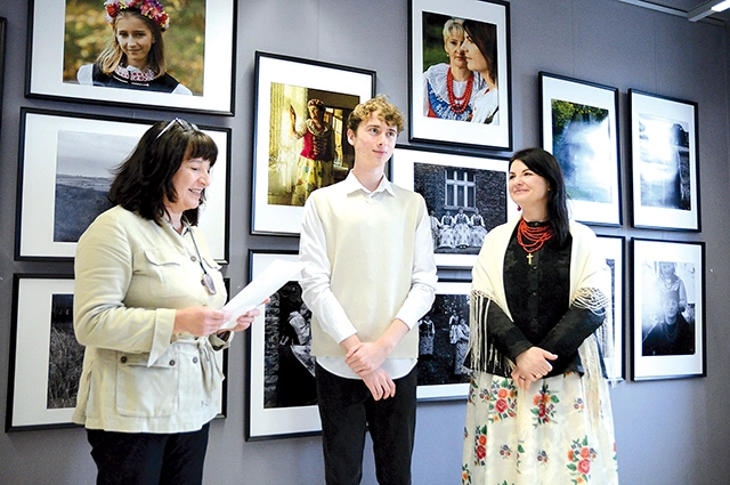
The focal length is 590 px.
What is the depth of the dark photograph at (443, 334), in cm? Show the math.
Edge pixels: (443, 294), (443, 384)
Real size ~ 39.4 cm
Apparent size = 384 - 294 = 90 px
Distance = focal length * real size / apparent size = 590 * 39.4 / 90 = 258.3 cm
